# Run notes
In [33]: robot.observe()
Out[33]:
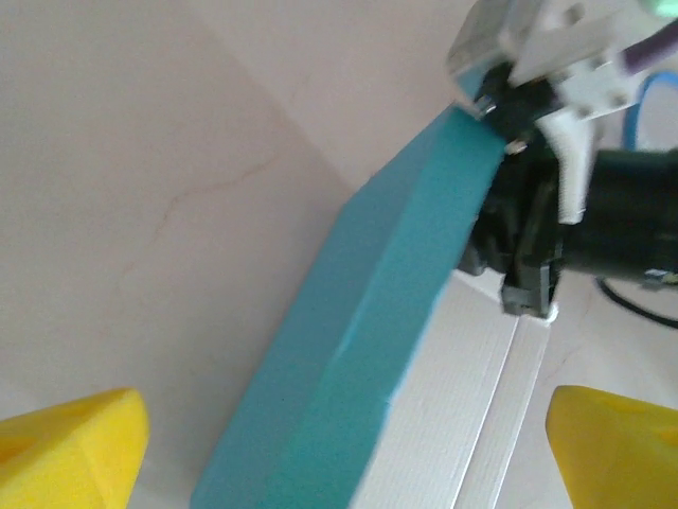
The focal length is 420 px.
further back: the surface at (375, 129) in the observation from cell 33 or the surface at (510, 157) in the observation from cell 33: The surface at (375, 129) in the observation from cell 33.
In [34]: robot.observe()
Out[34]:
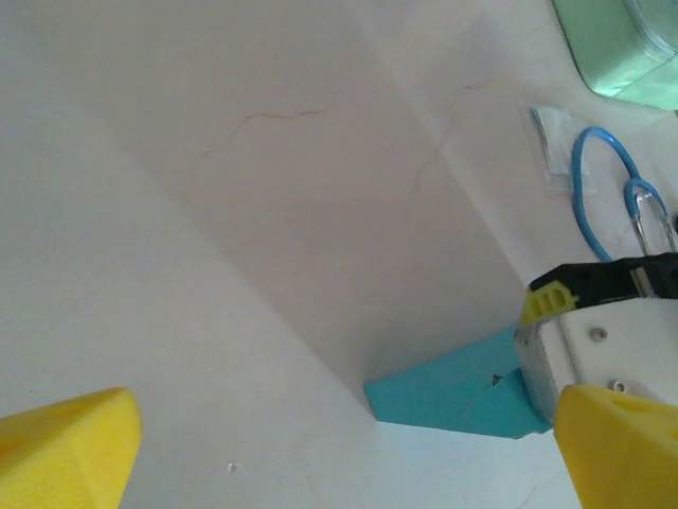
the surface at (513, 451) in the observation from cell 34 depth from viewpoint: 13.3 inches.
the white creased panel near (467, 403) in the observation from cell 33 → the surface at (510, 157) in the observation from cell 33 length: 7.2 inches.
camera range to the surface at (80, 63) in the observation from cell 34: 11.1 inches.
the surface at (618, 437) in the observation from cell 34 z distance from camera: 2.9 inches.
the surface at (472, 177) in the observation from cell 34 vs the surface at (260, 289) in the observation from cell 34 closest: The surface at (260, 289) in the observation from cell 34.
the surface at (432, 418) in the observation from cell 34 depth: 9.7 inches.
